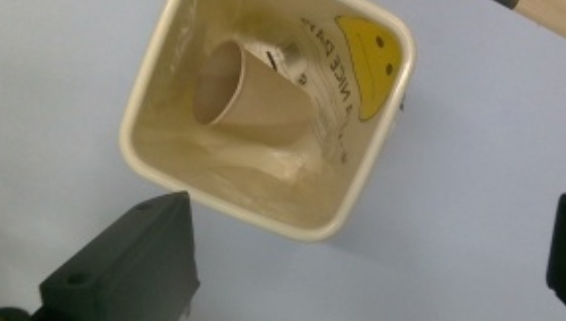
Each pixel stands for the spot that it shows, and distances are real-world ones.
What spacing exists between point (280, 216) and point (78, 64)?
26.0 centimetres

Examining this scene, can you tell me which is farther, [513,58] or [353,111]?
[513,58]

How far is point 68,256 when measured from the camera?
1.452 feet

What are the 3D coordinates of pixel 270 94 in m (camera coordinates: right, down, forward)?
(-0.009, -0.052, 0.349)

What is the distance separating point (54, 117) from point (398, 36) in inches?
13.03

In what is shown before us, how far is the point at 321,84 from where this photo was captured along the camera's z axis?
1.285ft

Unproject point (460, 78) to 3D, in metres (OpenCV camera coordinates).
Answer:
(0.175, -0.081, 0.413)

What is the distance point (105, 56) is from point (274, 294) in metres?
0.28

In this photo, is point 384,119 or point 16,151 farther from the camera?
point 16,151

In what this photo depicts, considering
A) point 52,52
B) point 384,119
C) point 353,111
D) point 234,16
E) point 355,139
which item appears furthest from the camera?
point 52,52

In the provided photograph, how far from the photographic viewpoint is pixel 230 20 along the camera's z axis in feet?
1.29

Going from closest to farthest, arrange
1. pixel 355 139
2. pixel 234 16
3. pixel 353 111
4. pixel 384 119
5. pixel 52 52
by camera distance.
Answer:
pixel 384 119
pixel 355 139
pixel 353 111
pixel 234 16
pixel 52 52

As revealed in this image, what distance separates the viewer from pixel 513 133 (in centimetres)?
41.4

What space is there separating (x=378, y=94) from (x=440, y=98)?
5.47 inches

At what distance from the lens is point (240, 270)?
43.6 cm

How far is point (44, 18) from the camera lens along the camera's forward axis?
42.3 centimetres

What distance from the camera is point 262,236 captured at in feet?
1.42

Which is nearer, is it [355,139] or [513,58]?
[355,139]

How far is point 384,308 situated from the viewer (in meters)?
0.43

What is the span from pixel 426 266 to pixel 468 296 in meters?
0.06

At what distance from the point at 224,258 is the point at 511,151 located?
311mm

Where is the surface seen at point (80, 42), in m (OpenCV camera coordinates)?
(-0.184, -0.107, 0.424)

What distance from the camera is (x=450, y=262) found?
16.77 inches
